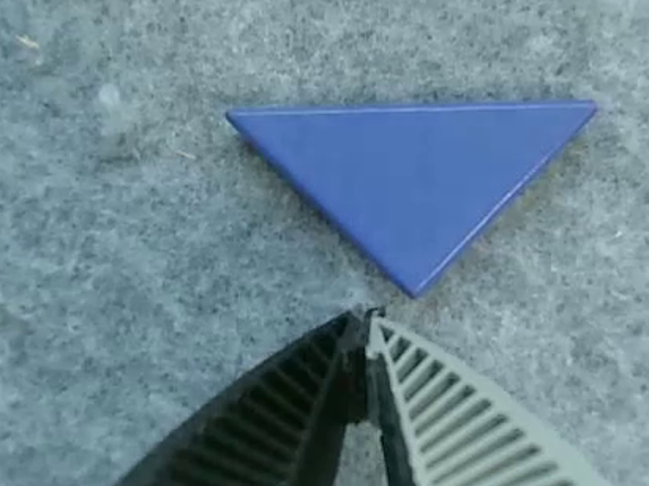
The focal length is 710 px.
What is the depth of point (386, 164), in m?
0.11
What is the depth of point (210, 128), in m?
0.13
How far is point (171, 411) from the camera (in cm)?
12.8
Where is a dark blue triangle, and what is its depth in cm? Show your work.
Location: (414, 172)
Edge pixels: (411, 105), (415, 296)
Apparent size = √((415 - 411)² + (296 - 105)²) = 191 px
True size ≈ 3.1 cm
Depth = focal length × true size / apparent size = 710 × 3.1 / 191 = 11.5 cm
